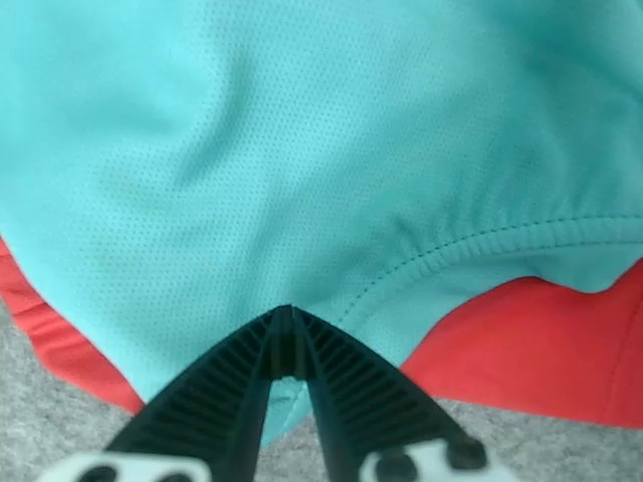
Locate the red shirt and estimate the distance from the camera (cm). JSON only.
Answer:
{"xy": [542, 351], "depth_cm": 15.6}

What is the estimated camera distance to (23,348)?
17.1 cm

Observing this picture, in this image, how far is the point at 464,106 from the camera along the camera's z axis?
0.408 feet

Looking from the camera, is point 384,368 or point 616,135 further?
point 616,135

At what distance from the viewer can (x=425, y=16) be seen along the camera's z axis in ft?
0.378

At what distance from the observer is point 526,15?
0.369ft

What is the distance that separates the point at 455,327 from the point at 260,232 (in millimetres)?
75

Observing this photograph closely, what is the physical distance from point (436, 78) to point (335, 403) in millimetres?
86

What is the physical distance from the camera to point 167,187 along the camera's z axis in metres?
0.113

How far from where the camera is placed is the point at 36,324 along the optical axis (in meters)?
0.155

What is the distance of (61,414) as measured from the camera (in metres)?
0.179

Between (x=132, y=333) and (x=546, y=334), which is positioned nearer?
(x=132, y=333)

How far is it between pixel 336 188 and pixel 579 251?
74 millimetres

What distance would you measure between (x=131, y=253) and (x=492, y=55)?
106 millimetres

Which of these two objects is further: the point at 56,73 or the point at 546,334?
the point at 546,334

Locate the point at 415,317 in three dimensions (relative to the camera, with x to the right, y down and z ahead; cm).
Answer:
(3.1, 2.5, 14.7)

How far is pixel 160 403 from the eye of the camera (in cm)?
9.1

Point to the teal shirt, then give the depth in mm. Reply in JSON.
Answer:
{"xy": [302, 151], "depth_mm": 121}

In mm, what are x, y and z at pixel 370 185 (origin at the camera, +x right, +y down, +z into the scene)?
(14, -16, 129)
